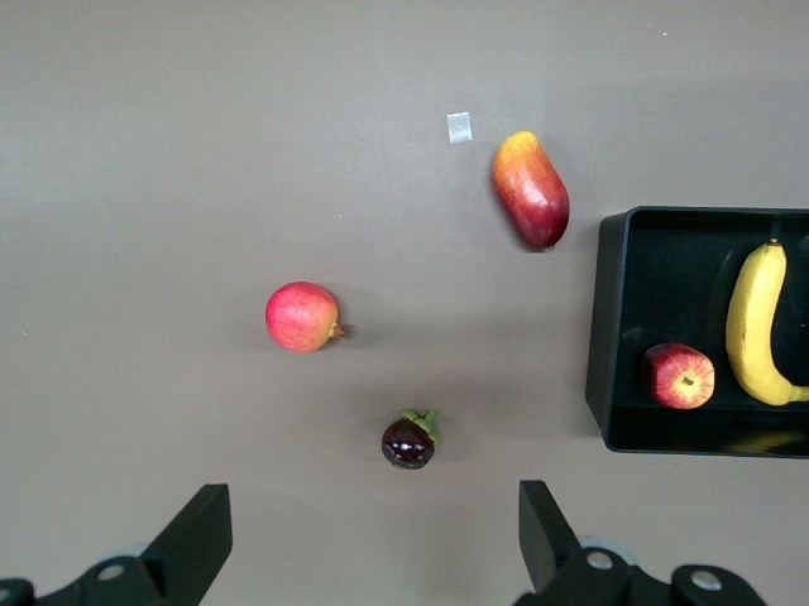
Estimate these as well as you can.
You point straight at the oblong red-yellow mango-like fruit at (529,188) after moving 128 mm to the right and 152 mm up.
Ignoring sideways offset, the dark purple round fruit at (408,438) is ahead of the fingertips along the gripper's pointing direction by 373 mm.
The straight-line distance between the gripper tips and the apple at (675,371) is 442 mm.
In this image, the dark purple round fruit at (408,438) sits on the gripper's right.
Projected onto the approach axis, the distance from the fingertips to the oblong red-yellow mango-like fruit at (529,188) comes to 332 mm.
